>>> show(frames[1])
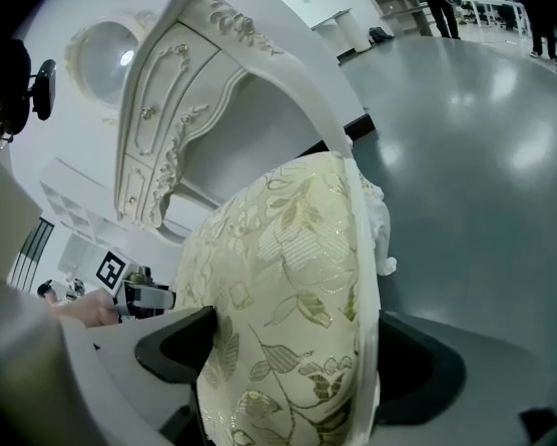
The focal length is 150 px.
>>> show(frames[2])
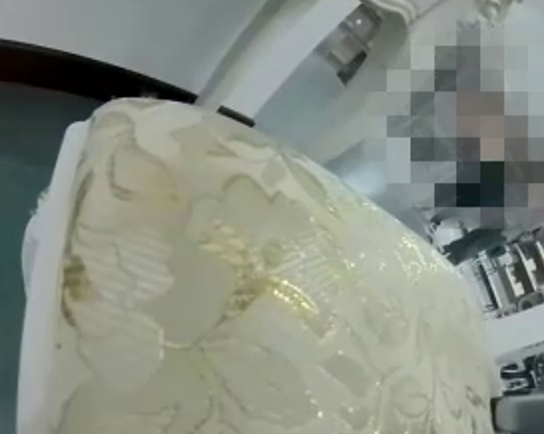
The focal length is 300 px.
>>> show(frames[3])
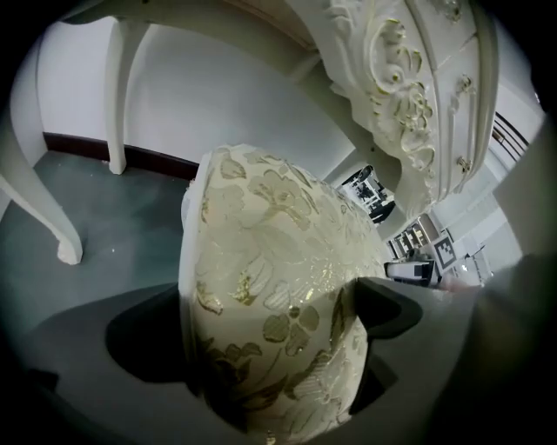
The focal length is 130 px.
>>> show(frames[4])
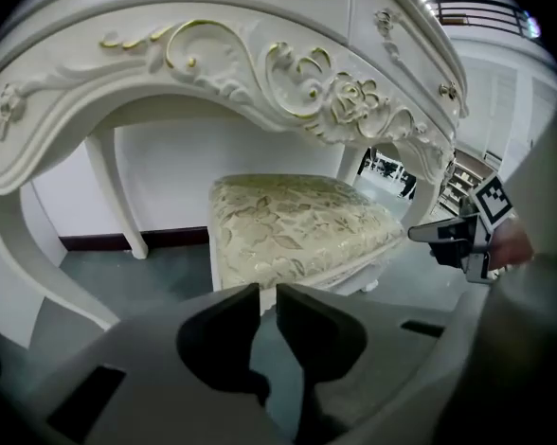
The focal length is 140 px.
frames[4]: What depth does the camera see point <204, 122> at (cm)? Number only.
34.5
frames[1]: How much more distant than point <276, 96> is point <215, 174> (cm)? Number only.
28.7
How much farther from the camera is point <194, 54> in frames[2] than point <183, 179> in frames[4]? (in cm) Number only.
31.3
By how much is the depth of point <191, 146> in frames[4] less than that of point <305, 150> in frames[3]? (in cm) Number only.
16.0
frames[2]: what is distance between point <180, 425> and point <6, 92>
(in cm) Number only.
83.0
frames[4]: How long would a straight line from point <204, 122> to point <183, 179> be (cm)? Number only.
21.4
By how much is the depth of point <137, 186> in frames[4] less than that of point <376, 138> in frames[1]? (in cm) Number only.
25.2
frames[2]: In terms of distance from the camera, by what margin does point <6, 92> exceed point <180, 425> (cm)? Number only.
49.2
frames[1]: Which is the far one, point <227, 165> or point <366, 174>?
point <227, 165>
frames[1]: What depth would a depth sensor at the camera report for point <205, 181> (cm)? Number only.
85.6
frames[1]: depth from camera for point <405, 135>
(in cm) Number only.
51.0
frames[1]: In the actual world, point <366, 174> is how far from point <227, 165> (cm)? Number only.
70.0
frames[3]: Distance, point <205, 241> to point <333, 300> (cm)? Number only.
9.7
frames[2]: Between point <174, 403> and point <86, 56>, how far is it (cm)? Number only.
84.4
